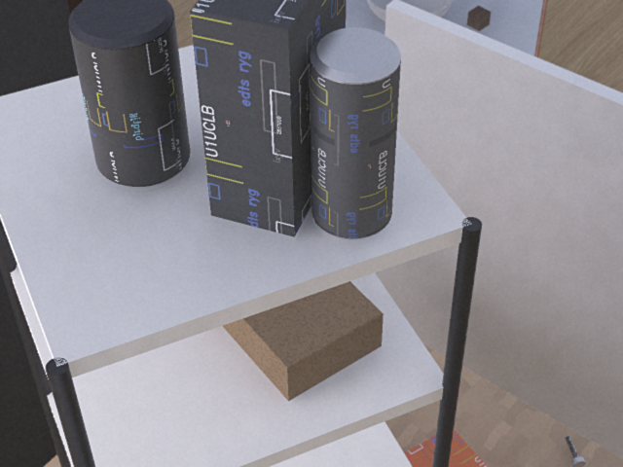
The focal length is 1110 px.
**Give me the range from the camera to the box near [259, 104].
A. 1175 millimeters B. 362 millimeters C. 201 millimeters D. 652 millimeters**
D

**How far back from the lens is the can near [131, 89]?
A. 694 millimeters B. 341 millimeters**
A

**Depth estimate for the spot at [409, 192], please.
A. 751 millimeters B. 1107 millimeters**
A

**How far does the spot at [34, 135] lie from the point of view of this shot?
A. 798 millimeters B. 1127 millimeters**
A

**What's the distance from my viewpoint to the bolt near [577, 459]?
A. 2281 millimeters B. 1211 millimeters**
B

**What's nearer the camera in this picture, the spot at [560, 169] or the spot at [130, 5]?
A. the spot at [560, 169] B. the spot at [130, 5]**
B

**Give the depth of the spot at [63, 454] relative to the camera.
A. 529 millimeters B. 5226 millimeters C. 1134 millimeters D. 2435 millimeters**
C

